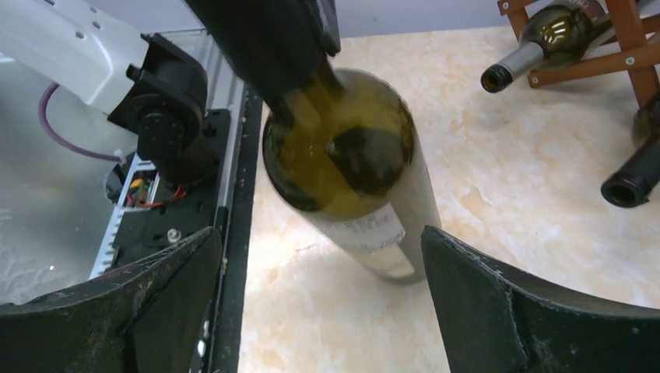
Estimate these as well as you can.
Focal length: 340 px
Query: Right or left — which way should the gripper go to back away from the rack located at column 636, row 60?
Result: left
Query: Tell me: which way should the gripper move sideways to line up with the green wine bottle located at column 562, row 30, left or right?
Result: right
